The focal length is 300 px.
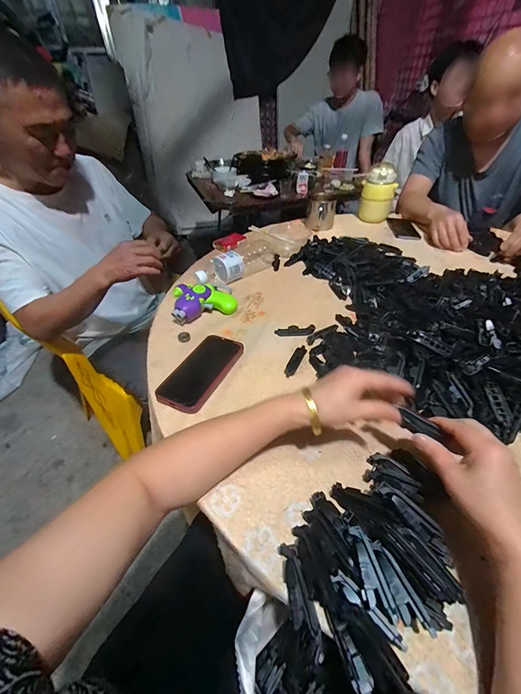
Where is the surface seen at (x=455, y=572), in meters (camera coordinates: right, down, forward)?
(0.194, 0.224, 0.297)

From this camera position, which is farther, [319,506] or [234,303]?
[234,303]

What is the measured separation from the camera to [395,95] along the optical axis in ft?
7.046

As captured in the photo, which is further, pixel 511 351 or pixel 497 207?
pixel 497 207

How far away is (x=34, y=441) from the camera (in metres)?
1.186

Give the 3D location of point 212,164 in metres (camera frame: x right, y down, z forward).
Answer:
(-0.270, -1.029, 1.691)

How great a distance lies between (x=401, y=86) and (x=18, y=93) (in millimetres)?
2557

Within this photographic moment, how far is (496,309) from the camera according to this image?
19.51 inches

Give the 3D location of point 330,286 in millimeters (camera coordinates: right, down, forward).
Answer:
(159, -137, 683)

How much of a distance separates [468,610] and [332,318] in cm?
44.6

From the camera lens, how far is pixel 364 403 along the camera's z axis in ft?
1.090

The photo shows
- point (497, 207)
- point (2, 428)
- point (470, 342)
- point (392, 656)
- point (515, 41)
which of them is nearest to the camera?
point (392, 656)

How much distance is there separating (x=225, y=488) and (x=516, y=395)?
1.331 feet

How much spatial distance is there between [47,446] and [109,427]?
0.409m

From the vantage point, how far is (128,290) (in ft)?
3.113

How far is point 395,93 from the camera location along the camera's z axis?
2.162 m

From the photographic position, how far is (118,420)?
98.8cm

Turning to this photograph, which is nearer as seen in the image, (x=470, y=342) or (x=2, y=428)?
(x=470, y=342)

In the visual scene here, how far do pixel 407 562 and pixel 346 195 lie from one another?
1645 mm

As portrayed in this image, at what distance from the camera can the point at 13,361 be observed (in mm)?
1411

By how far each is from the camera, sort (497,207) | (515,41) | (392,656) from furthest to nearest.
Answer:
(497,207) > (515,41) > (392,656)

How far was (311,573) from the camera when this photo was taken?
285 mm

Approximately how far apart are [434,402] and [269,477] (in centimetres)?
25.2
